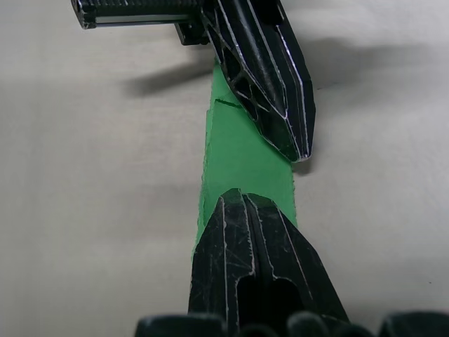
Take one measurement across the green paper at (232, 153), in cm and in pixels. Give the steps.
Actual size ~ 3.3 cm
Edge pixels: (204, 152), (284, 157)
Size in pixels = sqrt((284 - 204)**2 + (157 - 152)**2) = 80 px
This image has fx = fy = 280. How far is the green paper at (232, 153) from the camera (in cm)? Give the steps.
Distance from the camera = focal length * actual size / size in pixels = 280 * 3.3 / 80 = 11.6 cm
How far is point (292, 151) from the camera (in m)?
0.108
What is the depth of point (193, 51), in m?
0.141
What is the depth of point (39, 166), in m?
0.110
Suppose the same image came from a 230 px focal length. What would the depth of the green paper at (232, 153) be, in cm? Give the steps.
Distance from the camera = focal length * actual size / size in pixels = 230 * 3.3 / 80 = 9.5 cm
